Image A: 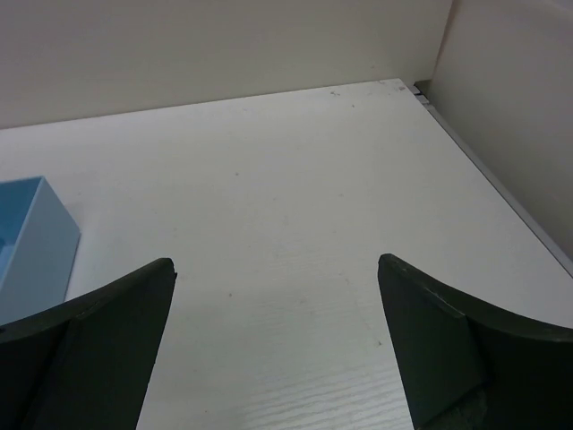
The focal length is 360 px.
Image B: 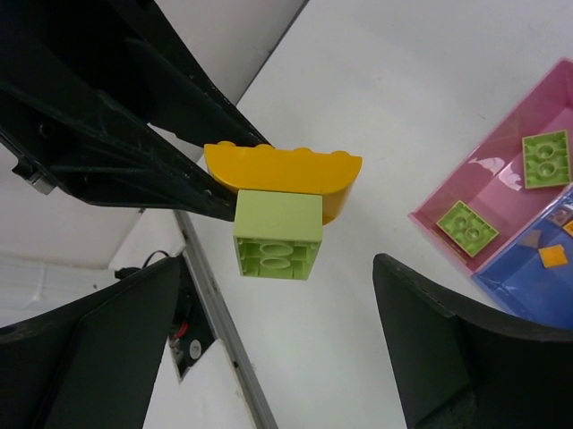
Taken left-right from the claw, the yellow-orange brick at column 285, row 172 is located 0.004 metres right.
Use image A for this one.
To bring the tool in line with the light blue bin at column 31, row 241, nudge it left.
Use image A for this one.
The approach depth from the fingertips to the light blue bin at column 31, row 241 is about 0.073 metres.
